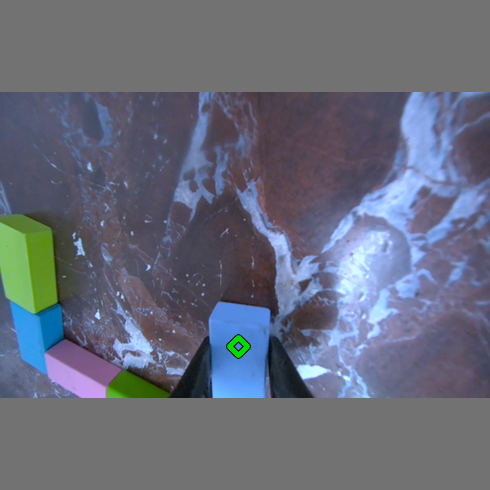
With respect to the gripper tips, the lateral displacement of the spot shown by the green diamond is 0.001 metres to the left.
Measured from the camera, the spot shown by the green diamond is 0.082 metres away.
